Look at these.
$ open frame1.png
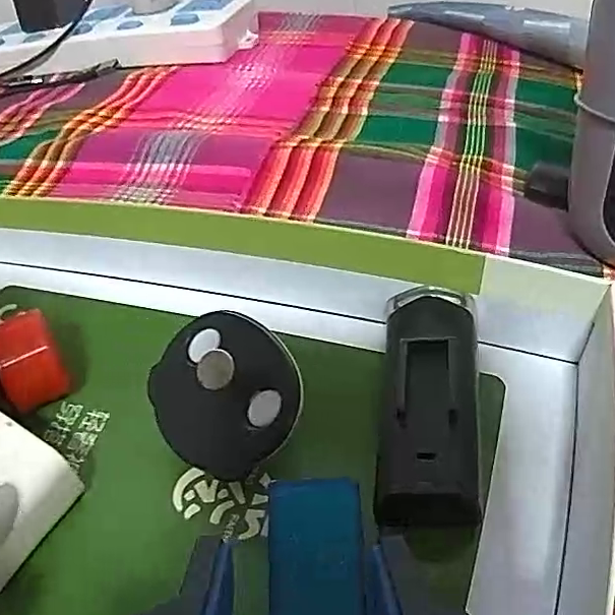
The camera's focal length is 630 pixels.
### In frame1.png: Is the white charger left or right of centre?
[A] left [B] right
[A]

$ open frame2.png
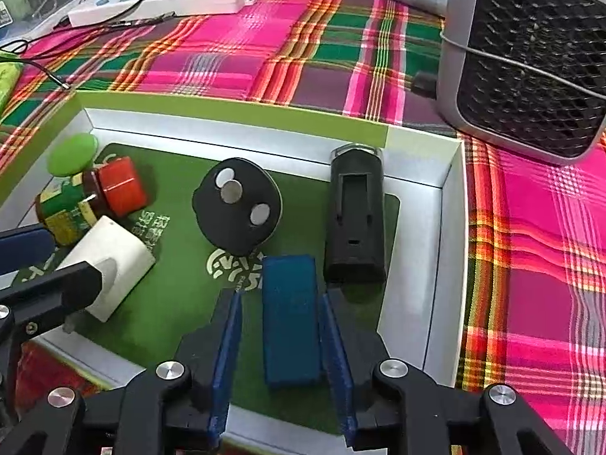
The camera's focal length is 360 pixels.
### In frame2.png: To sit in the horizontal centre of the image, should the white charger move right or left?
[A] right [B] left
[A]

